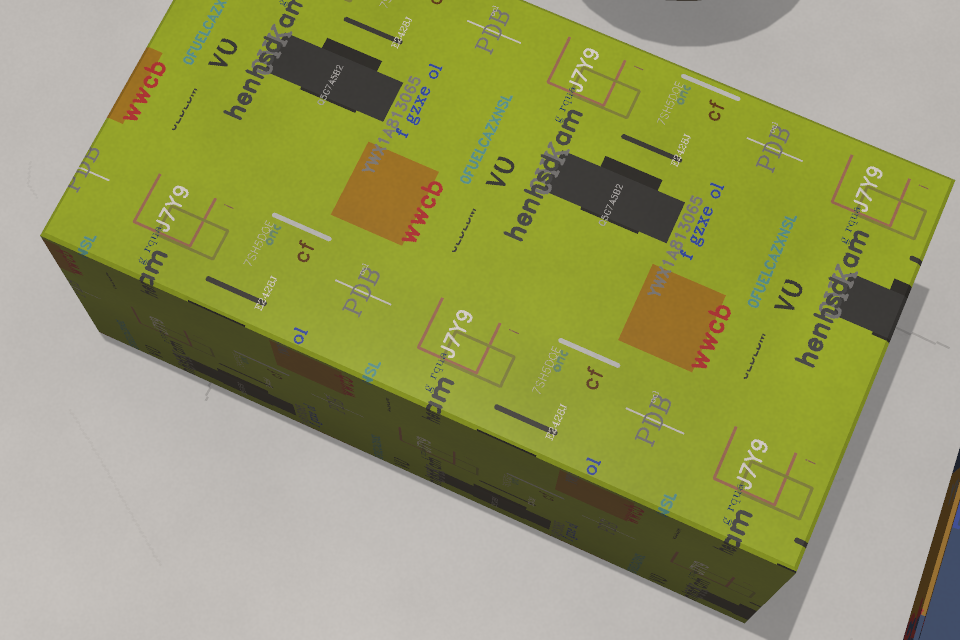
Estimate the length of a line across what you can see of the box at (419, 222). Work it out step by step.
True size ≈ 15.9 cm
Edge pixels: (118, 97), (862, 407)
Size in the image = √((862 - 118)² + (407 - 97)²) = 806 px
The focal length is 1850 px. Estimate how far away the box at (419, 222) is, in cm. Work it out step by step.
Distance = focal length × true size / size in the image = 1850 × 15.9 / 806 = 36.5 cm
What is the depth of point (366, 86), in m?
0.372
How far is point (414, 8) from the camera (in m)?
0.377
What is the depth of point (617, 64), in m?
0.374
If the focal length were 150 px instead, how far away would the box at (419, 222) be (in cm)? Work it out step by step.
Distance = focal length × true size / size in the image = 150 × 15.9 / 806 = 3.0 cm
